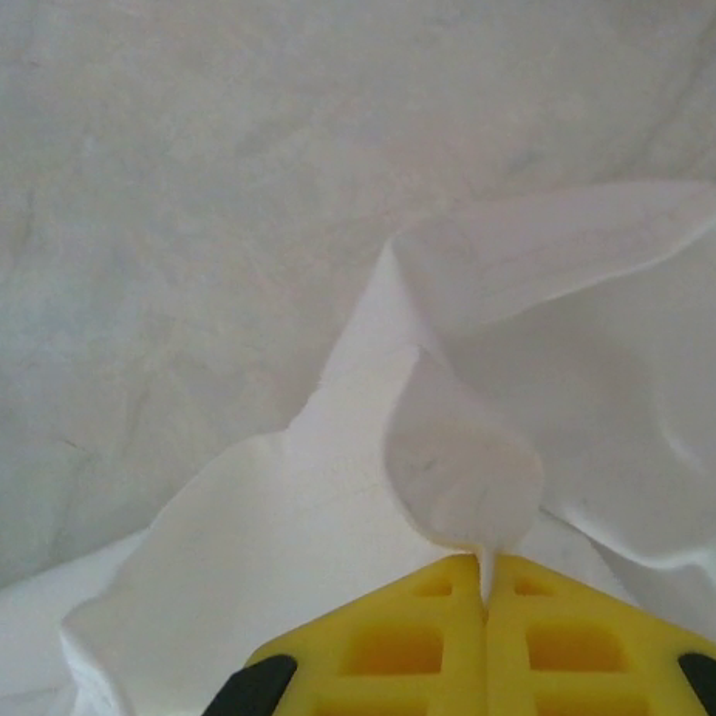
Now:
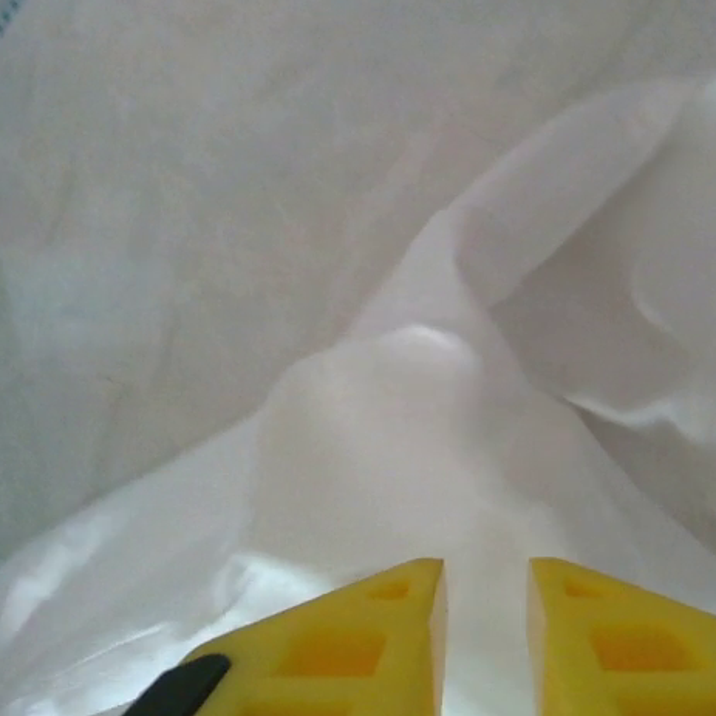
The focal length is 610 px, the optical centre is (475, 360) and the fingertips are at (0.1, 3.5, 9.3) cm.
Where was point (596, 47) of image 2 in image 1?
[619, 138]
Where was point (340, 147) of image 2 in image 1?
[330, 220]
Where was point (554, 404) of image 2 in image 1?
[563, 529]
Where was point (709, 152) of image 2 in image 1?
out of view
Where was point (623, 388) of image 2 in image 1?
[645, 527]
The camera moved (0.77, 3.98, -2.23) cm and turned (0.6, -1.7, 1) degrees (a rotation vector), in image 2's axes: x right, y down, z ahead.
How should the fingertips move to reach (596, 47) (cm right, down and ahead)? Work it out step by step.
Match in image 1: (619, 138)
Lens distortion: small
With the camera's turn undone = (619, 138) rotated by (-0.6, 1.7, -1) degrees = (634, 141)
Shift in y = 141 − 47 = 94 px
Pixels from centre = 141 − 360 = -219 px
Depth = (focal length × move down − pixels from centre × move ahead) / shift = (610 × 3.98 − (-219) × (-2.23)) / 94 = (2427.8 − 488.37) / 94 = 1939.43 / 94 = 20.6 cm
Right of the camera = (x − centre x) × depth / focal length = (596 − 475) × 20.6 / 610 = 4.1 cm
Down from the camera = (y − centre y) × depth / focal length = (47 − 360) × 20.6 / 610 = -10.6 cm
From the fingertips = (right, down, depth) − fingertips = (4.1, -10.6, 20.6) − (0.1, 3.5, 9.3) = (4.0, -14.1, 11.3) cm
Between the fingers? no
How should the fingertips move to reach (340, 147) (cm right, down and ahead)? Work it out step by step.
Match in image 1: (330, 220)
Lens distortion: small
With the camera's turn undone = (330, 220) rotated by (-0.6, 1.7, -1) degrees = (347, 230)
Shift in y = 230 − 147 = 83 px
Pixels from centre = 230 − 360 = -130 px
Depth = (focal length × move down − pixels from centre × move ahead) / shift = (610 × 3.98 − (-130) × (-2.23)) / 83 = (2427.8 − 289.9) / 83 = 2137.9 / 83 = 25.8 cm
Right of the camera = (x − centre x) × depth / focal length = (340 − 475) × 25.8 / 610 = -5.7 cm
Down from the camera = (y − centre y) × depth / focal length = (147 − 360) × 25.8 / 610 = -9.0 cm
From the fingertips = (right, down, depth) − fingertips = (-5.7, -9.0, 25.8) − (0.1, 3.5, 9.3) = (-5.8, -12.5, 16.5) cm
Between the fingers? no
